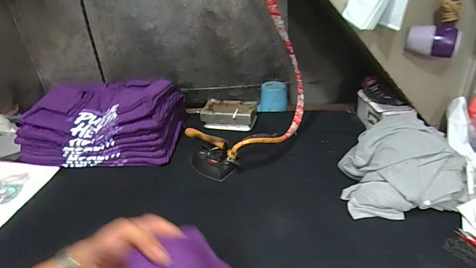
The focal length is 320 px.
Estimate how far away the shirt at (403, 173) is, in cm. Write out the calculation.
Opposite edges: (337, 164), (466, 164)
True size ≈ 38.4 cm
Apparent size = 466 - 337 = 129 px
Depth = focal length * true size / apparent size = 320 * 38.4 / 129 = 95.3 cm
